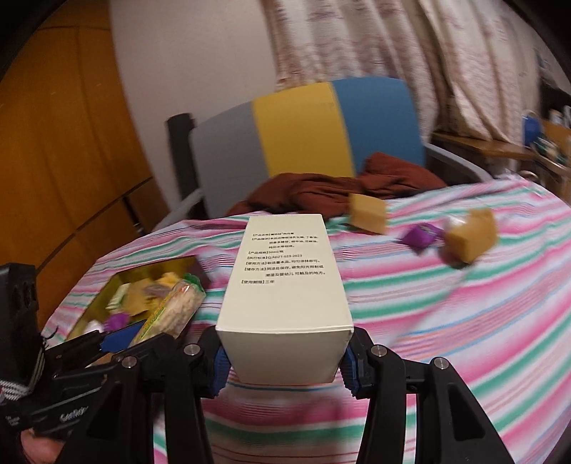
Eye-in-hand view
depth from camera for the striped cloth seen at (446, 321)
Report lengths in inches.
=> 7 in
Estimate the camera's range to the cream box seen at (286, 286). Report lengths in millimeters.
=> 90 mm
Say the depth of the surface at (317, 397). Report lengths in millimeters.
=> 158 mm
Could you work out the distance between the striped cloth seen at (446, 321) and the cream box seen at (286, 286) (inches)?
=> 8 in
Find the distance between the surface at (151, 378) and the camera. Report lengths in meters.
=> 0.06 m
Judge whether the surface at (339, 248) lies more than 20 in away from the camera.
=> No
